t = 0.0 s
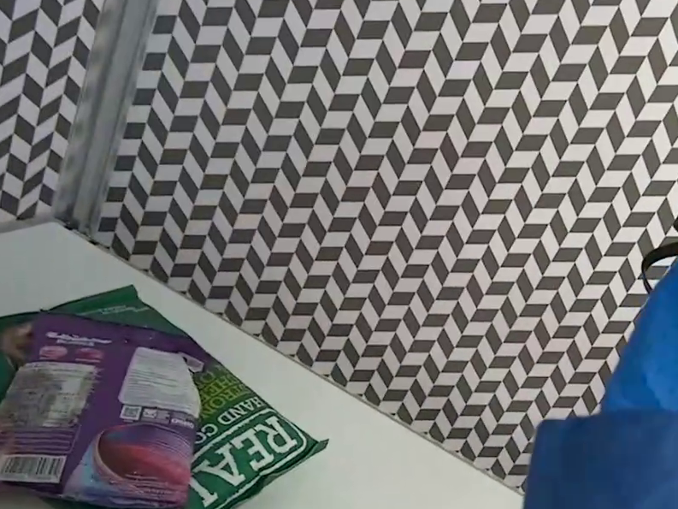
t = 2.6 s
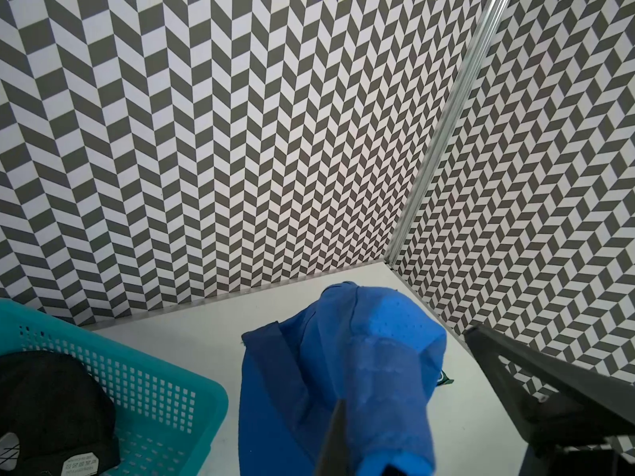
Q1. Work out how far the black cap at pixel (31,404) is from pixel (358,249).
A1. 0.658 m.

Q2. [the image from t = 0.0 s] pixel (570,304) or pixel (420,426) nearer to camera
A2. Pixel (570,304).

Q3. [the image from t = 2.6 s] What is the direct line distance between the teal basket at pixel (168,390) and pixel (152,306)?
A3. 0.244 m.

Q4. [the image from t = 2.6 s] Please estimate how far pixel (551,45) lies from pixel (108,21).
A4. 0.670 m.

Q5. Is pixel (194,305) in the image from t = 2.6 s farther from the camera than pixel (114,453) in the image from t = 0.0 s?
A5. Yes.

